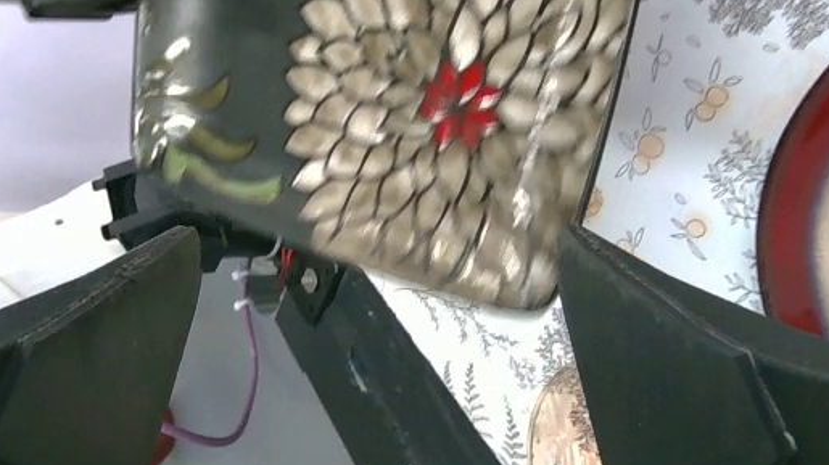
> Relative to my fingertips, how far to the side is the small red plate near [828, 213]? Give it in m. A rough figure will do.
0.16m right
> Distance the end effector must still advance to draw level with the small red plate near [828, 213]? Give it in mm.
51mm
